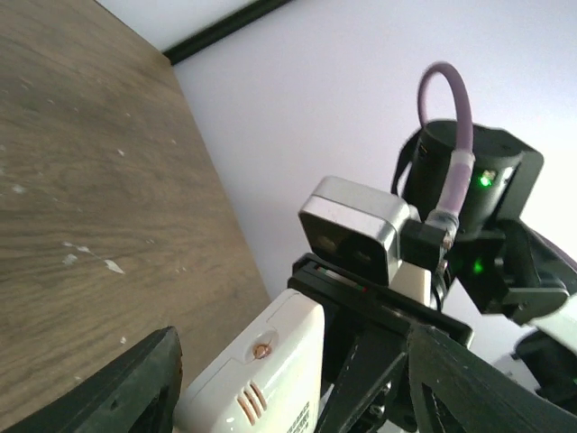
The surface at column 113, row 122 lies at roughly 18 inches from the camera.
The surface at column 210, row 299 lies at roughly 20 inches from the camera.
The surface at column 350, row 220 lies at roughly 6 inches from the camera.
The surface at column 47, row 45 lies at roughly 15 inches from the camera.
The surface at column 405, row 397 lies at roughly 7 inches from the camera.
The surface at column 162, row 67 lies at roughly 28 inches from the camera.
